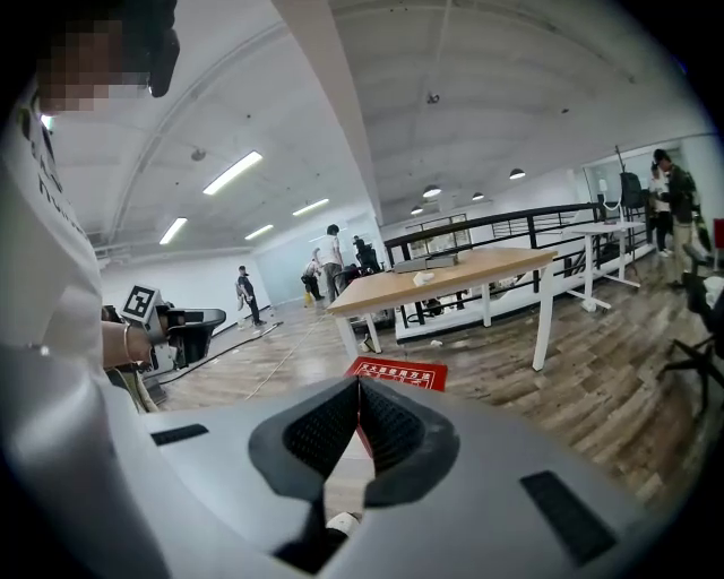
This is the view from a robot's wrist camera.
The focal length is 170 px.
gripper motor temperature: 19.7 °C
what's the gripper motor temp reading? 19.7 °C
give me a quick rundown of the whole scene It's a fisheye view of a large white-walled indoor space with a wood-look floor, hanging lamps and ceiling strip lights. A wooden-topped table with white legs stands near a black railing, and several people are standing around in the background. A gripper's jaws fill the foreground, and a person in white is close by on the left.
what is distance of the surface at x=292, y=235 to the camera 5.65m.
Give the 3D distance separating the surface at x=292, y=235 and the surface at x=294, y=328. That's roughly 3.84m.
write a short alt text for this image Wide fisheye view past a gripper's jaws into a bright open room with a table, a black railing and people in the background.
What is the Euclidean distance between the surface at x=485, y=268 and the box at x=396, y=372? About 0.59m, straight-line.
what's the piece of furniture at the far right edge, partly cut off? A black office chair
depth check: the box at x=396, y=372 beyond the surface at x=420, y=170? No.
